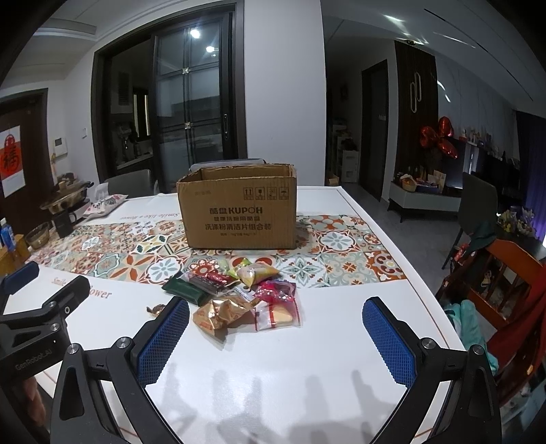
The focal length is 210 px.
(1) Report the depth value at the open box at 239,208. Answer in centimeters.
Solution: The depth is 38.6 cm.
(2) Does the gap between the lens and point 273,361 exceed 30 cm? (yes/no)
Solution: no
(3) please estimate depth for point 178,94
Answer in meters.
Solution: That's 1.311 m.
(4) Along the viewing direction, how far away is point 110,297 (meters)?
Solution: I'd estimate 0.296 m.
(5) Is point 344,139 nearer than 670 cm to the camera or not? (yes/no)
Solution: yes
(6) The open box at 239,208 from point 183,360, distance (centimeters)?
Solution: It comes to 27.4 cm.
